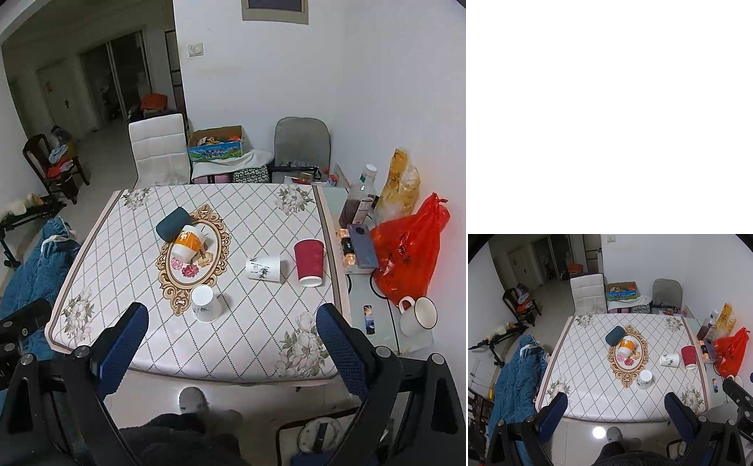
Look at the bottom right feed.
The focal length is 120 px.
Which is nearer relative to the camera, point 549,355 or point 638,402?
point 638,402

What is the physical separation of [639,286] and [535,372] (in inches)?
54.74

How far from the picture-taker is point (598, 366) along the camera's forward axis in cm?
57.0

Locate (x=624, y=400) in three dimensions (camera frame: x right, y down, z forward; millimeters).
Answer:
(54, 204, 460)

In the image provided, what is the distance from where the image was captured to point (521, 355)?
86.1 centimetres

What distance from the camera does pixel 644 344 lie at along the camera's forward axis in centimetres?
62.5

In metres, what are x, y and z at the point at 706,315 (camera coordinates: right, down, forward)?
(0.801, -0.302, 0.747)

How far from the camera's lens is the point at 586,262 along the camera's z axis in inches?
116.40

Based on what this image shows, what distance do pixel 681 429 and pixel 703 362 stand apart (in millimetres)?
630

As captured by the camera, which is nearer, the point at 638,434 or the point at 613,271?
the point at 638,434

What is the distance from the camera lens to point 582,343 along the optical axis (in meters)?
0.673

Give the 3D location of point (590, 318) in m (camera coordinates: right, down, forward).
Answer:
(-0.140, -0.220, 0.811)

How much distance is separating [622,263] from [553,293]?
242.1 cm

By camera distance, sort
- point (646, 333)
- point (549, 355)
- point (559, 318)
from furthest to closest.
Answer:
1. point (559, 318)
2. point (549, 355)
3. point (646, 333)

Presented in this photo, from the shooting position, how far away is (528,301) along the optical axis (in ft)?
5.567

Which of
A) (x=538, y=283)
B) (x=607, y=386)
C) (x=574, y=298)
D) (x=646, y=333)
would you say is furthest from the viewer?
(x=538, y=283)

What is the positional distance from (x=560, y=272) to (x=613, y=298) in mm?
3355

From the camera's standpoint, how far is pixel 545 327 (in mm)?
1850

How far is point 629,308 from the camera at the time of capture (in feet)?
4.031

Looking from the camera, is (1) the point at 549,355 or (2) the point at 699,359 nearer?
(2) the point at 699,359

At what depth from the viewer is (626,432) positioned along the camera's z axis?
887 mm

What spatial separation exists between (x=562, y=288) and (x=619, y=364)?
3.237 m

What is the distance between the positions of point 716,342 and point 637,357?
1.664 feet
